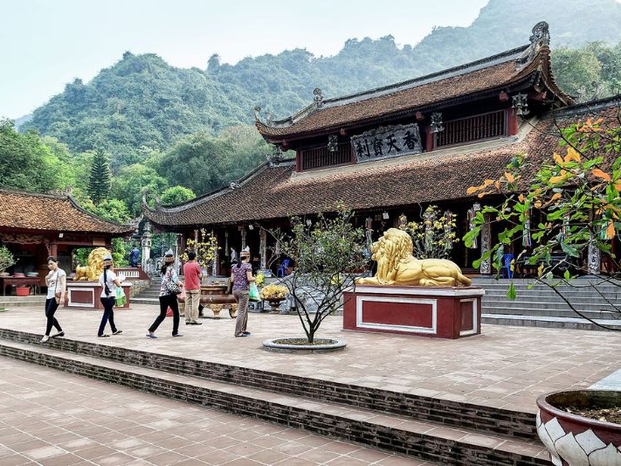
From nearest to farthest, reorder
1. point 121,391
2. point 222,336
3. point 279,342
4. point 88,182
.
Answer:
point 121,391
point 279,342
point 222,336
point 88,182

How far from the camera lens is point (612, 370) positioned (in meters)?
5.53

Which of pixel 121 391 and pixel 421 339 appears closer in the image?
pixel 121 391

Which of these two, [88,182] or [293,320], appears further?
[88,182]

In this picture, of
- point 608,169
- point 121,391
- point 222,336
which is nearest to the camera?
point 121,391

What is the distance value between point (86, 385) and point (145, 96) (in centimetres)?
7125

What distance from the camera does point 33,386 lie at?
6.40 meters

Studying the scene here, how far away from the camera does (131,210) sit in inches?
1943

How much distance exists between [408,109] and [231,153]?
33143 millimetres

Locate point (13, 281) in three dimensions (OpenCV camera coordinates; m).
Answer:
(-11.00, 1.81, 19.30)

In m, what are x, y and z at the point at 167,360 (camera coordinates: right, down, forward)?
(-1.77, 1.58, 6.49)

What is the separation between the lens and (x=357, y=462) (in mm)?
3871

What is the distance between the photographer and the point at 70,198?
2362 cm

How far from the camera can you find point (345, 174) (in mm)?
20069

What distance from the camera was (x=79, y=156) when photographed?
57343mm

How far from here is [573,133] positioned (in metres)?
3.16

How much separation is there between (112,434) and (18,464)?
0.80 metres

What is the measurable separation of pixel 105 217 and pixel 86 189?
9.90 m

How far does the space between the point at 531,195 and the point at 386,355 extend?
4109 millimetres

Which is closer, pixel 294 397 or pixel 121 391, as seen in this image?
pixel 294 397

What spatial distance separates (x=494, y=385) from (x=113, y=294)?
6177mm

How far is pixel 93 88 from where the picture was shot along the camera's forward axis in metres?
77.0

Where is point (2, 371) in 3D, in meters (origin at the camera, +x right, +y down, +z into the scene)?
(-4.37, 1.96, 7.39)
